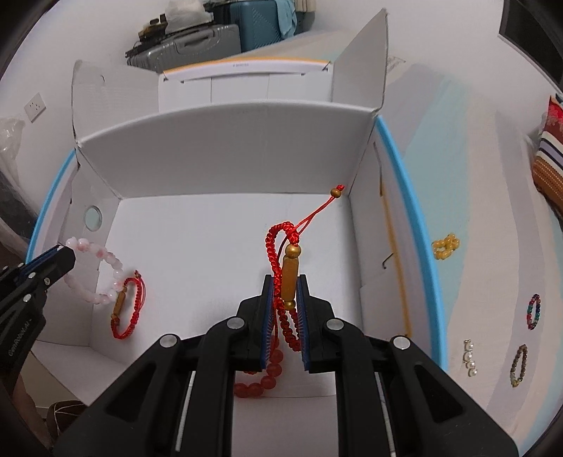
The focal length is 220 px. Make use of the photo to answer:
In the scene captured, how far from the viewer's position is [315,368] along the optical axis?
0.204 ft

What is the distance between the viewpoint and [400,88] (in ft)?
1.689

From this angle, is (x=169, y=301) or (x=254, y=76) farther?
(x=254, y=76)

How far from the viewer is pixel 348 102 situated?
0.241 m

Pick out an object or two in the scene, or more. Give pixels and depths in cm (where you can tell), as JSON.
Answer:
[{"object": "bed", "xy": [475, 176]}, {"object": "red string bracelet", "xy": [287, 253]}, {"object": "pink bead bracelet", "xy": [95, 271]}, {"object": "white box", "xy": [225, 148], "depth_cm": 19.3}]

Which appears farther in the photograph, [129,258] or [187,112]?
[129,258]

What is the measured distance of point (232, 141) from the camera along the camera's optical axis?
18.7 centimetres

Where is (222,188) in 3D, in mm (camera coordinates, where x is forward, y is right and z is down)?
(248, -78, -49)

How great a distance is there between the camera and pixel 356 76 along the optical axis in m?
0.201

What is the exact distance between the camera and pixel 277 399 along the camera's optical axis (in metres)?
0.151

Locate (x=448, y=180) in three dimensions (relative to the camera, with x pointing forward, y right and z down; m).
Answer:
(0.296, 0.281, -0.085)

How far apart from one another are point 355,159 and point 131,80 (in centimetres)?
37.2

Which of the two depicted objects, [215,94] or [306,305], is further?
[215,94]

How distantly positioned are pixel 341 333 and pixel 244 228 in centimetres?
18.1

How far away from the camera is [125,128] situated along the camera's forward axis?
15.4 centimetres

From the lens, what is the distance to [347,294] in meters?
0.200

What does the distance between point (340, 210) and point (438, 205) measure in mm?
163

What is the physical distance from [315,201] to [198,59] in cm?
78.7
